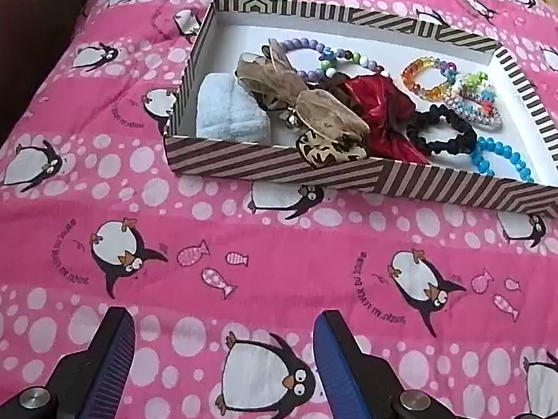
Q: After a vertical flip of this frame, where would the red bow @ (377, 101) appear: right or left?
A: Right.
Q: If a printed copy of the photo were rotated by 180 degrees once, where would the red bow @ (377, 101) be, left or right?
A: Left.
